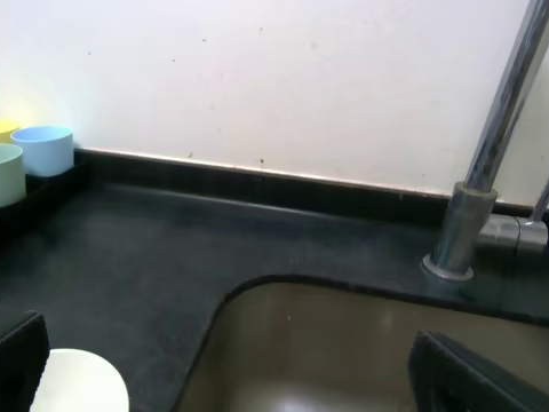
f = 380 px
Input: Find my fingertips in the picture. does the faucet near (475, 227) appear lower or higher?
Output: The faucet near (475, 227) is higher in the picture.
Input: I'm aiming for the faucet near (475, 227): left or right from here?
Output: I'd say right.
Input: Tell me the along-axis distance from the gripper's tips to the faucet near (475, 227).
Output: 9.2 inches along the approach axis.
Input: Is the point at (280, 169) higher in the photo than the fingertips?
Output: Yes.
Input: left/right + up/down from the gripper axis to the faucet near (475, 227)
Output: The gripper should go 9.0 inches right and 4.3 inches down.
